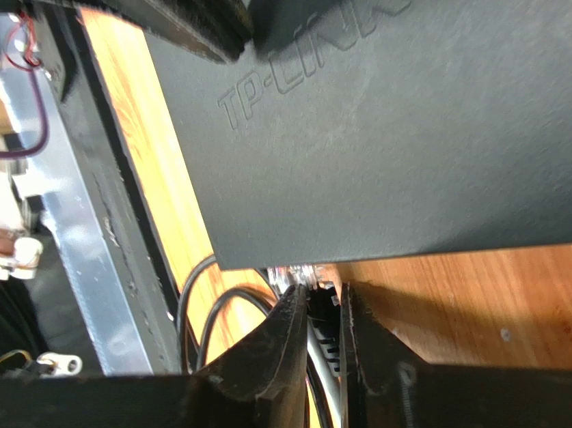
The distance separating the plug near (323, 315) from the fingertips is 0.7cm.
